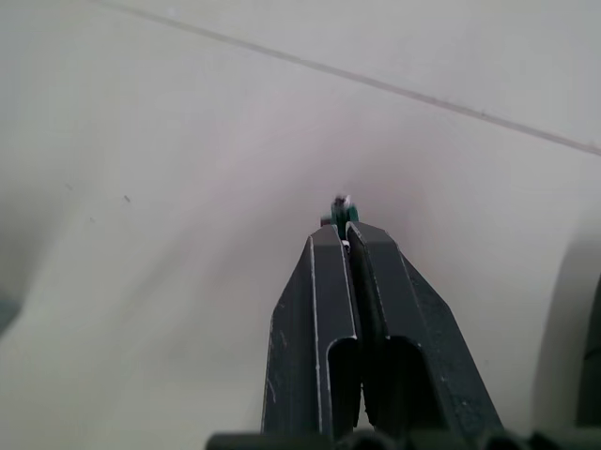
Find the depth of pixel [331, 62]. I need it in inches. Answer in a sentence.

From the viewpoint of this photo, pixel [331, 62] is 6.8 in away.

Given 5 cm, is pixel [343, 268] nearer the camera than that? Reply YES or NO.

NO

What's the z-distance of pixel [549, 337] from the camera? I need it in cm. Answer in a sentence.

The estimated depth of pixel [549, 337] from the camera is 10.4 cm.

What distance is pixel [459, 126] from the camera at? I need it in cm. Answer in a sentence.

The estimated depth of pixel [459, 126] from the camera is 14.8 cm.

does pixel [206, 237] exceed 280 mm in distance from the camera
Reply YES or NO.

NO

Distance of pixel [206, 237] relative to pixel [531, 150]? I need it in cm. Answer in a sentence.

The Euclidean distance from pixel [531, 150] to pixel [206, 237] measures 12.8 cm.

